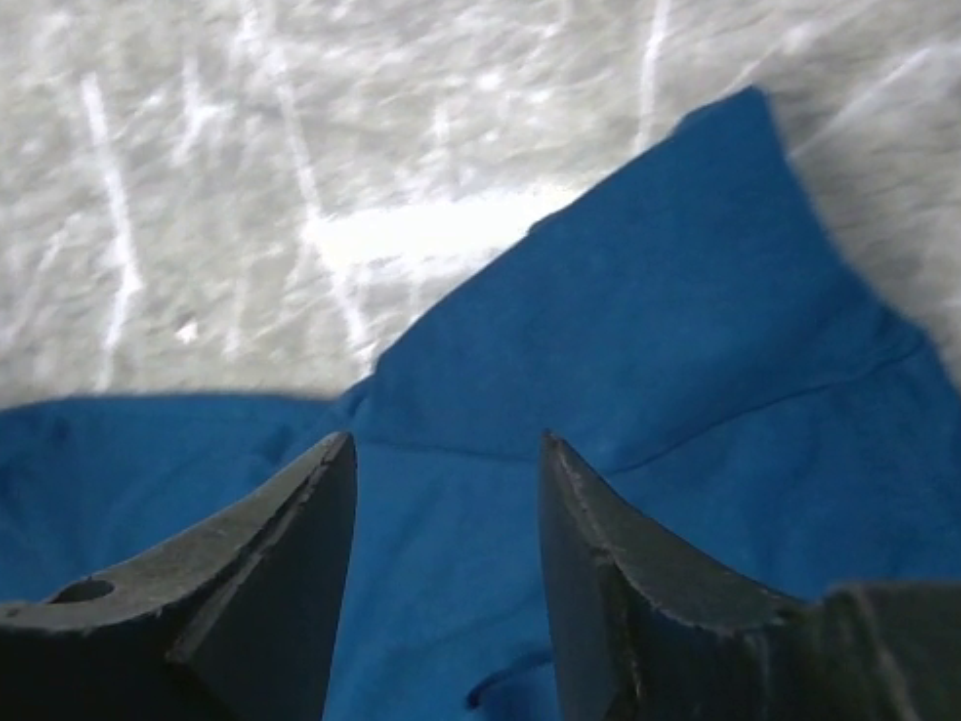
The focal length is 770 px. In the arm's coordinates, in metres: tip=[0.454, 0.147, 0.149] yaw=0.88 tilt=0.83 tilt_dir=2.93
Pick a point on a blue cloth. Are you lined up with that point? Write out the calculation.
Blue cloth: pixel (678, 323)
Spot straight below the gripper: (607, 369)
Gap right in the picture ≈ 0.023 m
Gap up in the picture ≈ 0.016 m
Picture right, in the arm's axes = (cos(yaw), sin(yaw)) = (cos(0.88), sin(0.88)) = (0.637, 0.771)
Picture up, in the arm's axes = (-sin(yaw), cos(yaw)) = (-0.771, 0.637)
Move = gap right × picture right + gap up × picture up = 0.023 × (0.637, 0.771) + 0.016 × (-0.771, 0.637) = (0.002, 0.028) m
Goal = tip + move = (0.454, 0.147) + (0.002, 0.028) = (0.456, 0.175) m
Length of the move = √(0.002² + 0.028²) = 0.028 m
Lined up (within 0.02 m)? 0.028 ≥ 0.02, so no
